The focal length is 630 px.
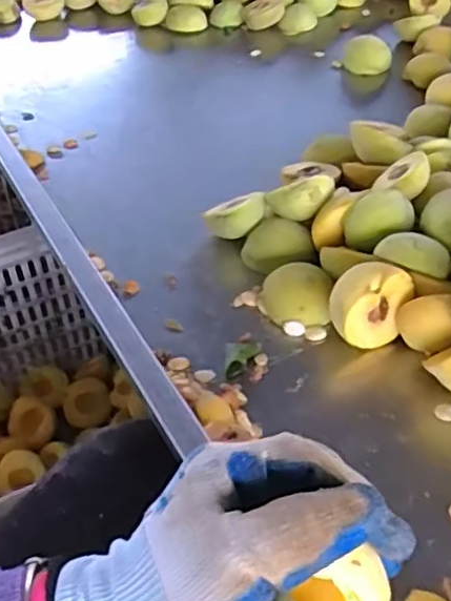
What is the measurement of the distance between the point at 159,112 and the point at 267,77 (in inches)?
6.69

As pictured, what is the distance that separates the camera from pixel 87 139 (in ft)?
2.264

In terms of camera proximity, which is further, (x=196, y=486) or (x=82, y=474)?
(x=82, y=474)

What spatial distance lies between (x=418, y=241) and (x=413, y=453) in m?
0.156

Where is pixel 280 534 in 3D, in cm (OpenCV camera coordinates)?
(1.9, 8.3, 23.6)

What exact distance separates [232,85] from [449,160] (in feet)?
1.050

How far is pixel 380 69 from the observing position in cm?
80.0

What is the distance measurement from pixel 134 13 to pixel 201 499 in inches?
31.78

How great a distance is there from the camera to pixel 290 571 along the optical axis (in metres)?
0.234

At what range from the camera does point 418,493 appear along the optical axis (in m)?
0.421

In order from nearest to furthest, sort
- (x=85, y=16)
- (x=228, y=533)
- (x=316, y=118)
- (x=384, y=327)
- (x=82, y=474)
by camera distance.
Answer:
(x=228, y=533) < (x=82, y=474) < (x=384, y=327) < (x=316, y=118) < (x=85, y=16)

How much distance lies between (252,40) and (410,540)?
2.490 ft

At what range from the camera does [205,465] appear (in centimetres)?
26.4

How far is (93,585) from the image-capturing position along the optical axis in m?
0.260

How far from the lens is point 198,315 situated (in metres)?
0.513

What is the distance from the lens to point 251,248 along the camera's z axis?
0.550m

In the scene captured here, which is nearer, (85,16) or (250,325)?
(250,325)

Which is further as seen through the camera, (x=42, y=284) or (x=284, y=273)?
(x=42, y=284)

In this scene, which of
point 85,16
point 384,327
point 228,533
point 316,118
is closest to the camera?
point 228,533

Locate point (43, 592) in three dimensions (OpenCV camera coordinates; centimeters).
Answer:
(-7.3, 11.6, 26.2)

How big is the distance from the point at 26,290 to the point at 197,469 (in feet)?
1.913

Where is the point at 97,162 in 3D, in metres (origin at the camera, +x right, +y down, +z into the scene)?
(-0.139, -0.151, 0.674)

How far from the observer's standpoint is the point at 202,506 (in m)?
0.251
